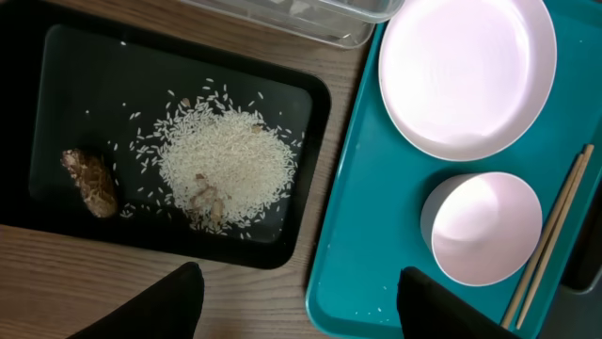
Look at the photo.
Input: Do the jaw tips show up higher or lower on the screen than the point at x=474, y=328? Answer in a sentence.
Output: The jaw tips are higher in the shot.
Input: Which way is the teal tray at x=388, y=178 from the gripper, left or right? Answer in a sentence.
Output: That's right.
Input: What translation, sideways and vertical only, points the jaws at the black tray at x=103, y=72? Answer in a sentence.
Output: 18.2 centimetres left and 3.1 centimetres up should do it.
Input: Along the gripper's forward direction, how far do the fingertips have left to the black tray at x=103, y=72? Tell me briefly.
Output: About 21.8 centimetres, forward only.
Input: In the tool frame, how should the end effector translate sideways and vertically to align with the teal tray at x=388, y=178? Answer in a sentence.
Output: The in-plane displacement from the gripper axis to the teal tray at x=388, y=178 amounts to 9.3 centimetres right and 8.2 centimetres down.
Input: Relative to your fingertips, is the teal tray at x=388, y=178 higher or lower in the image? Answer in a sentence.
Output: The teal tray at x=388, y=178 is higher in the image.
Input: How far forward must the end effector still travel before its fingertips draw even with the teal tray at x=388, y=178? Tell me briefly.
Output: 22.5 centimetres forward.
